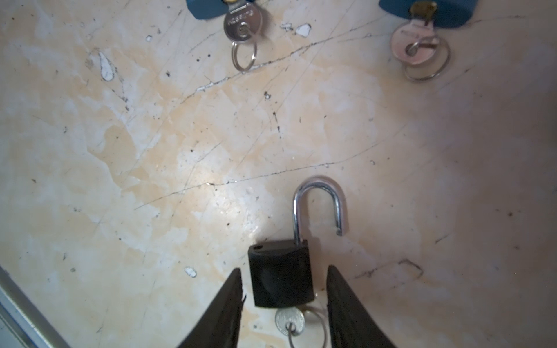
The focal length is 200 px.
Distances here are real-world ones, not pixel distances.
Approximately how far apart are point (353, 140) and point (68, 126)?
6.84 inches

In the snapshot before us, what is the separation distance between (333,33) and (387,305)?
13.5 centimetres

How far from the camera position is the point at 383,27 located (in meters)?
0.10

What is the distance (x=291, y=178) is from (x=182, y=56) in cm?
8.9

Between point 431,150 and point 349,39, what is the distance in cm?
6.5

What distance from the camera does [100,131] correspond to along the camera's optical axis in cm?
12.0

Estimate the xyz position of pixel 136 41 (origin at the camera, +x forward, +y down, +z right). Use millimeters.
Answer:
(113, -70, -84)

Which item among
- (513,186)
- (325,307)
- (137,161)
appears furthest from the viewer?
(137,161)

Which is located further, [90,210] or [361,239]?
[90,210]

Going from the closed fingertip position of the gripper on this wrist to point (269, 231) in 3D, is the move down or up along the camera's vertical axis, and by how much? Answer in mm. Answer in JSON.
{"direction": "up", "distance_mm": 18}

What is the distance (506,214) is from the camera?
0.09m

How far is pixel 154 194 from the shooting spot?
0.12 m

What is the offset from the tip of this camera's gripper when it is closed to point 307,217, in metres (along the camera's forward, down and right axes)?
(0.011, -0.026, 0.015)

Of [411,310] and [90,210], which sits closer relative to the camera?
[411,310]

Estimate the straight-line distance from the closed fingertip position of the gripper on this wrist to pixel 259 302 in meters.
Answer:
0.02

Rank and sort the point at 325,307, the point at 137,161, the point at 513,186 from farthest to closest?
1. the point at 137,161
2. the point at 513,186
3. the point at 325,307

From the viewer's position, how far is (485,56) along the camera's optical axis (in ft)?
0.29

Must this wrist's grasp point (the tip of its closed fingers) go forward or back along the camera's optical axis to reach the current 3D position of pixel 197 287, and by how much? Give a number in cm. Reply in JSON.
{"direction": "forward", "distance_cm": 2.4}

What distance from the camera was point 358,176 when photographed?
0.331 ft

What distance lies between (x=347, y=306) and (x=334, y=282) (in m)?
0.01

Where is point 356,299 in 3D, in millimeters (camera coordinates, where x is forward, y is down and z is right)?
(69, 43, 26)

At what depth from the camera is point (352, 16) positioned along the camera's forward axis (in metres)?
0.10

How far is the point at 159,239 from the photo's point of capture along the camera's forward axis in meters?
0.12

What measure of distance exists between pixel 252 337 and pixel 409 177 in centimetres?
12.1

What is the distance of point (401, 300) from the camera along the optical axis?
4.02 inches

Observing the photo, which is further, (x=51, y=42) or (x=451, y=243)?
(x=51, y=42)

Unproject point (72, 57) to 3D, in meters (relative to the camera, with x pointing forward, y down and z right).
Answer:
(0.120, -0.064, -0.129)
